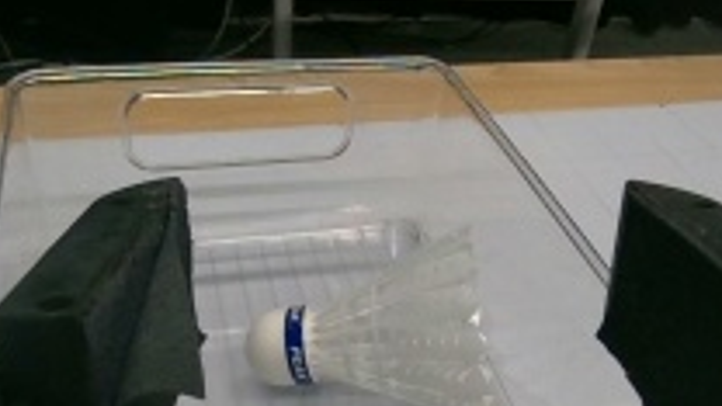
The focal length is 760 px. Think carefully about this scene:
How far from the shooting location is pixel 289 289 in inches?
11.69

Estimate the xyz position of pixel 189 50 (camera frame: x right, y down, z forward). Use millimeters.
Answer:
(-378, -332, 1702)

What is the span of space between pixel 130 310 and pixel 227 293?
20.9cm

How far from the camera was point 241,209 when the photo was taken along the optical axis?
337 mm

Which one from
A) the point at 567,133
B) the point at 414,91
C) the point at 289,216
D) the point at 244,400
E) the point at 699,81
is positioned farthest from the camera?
the point at 699,81

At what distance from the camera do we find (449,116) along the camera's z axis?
0.289 meters

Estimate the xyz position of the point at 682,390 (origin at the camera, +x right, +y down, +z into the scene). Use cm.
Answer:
(4.0, 2.3, 9.2)

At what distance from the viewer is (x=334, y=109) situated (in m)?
0.425

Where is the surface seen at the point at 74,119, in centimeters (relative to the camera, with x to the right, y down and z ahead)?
(-10.2, -2.9, 27.3)

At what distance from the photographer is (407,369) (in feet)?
0.730

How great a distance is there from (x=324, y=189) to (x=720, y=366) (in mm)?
278

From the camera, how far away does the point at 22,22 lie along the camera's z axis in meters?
1.637

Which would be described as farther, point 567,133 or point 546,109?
point 546,109

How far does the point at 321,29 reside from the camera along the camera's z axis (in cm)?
187.2

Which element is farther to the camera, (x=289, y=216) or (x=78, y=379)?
(x=289, y=216)

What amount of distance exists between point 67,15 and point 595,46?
4.187 ft

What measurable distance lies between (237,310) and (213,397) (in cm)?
4.3

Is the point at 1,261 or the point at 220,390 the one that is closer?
the point at 1,261

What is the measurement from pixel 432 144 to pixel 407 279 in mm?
95

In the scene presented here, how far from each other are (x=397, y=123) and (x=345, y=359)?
115 mm

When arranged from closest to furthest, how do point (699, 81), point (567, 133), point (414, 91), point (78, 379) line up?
point (78, 379) < point (414, 91) < point (567, 133) < point (699, 81)

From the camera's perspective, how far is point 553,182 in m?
0.379

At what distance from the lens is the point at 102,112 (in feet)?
0.899
